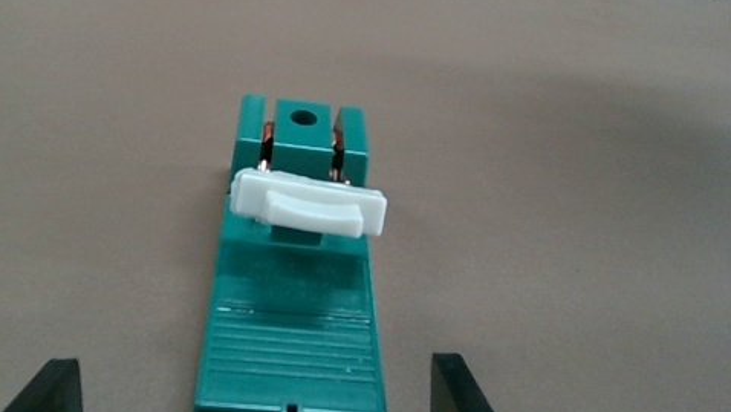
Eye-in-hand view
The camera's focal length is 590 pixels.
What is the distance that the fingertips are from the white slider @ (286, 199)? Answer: Around 5.6 cm to the white slider @ (286, 199).
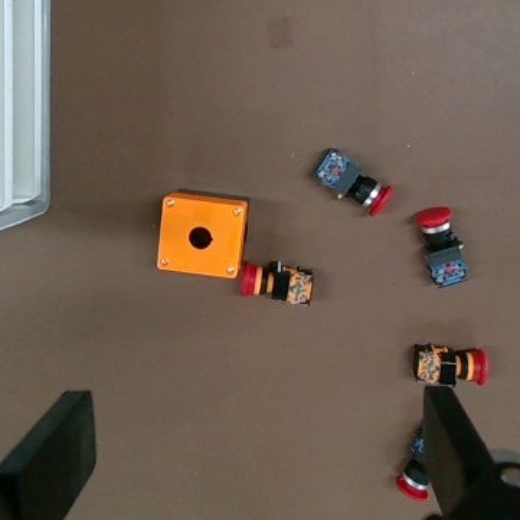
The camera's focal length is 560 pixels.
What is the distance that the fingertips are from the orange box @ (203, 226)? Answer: Around 37.8 cm to the orange box @ (203, 226).
